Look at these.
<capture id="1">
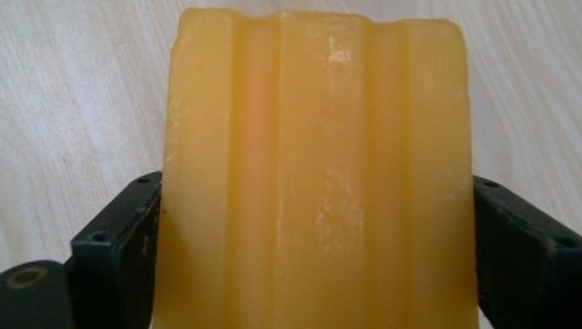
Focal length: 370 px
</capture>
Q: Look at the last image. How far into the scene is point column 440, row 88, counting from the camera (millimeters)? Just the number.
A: 85
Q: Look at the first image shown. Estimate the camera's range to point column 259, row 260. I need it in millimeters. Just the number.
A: 78
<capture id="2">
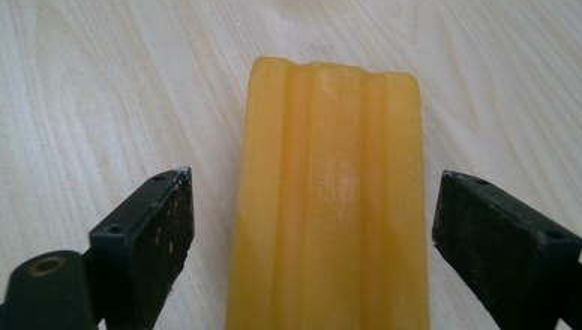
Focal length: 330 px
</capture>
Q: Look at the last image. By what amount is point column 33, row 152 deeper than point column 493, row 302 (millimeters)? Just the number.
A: 63
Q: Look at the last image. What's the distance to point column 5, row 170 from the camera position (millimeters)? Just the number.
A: 135
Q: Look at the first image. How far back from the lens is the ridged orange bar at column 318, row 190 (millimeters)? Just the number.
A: 79
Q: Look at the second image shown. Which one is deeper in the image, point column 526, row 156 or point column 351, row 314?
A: point column 526, row 156
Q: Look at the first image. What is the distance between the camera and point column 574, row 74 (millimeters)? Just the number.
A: 173
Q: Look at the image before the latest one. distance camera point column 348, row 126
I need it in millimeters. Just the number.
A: 81
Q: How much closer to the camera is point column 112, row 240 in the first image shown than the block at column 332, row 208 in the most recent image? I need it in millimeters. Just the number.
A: 57
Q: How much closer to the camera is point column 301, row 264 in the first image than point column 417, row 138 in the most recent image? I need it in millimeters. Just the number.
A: 53
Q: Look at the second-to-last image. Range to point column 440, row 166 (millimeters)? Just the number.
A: 83
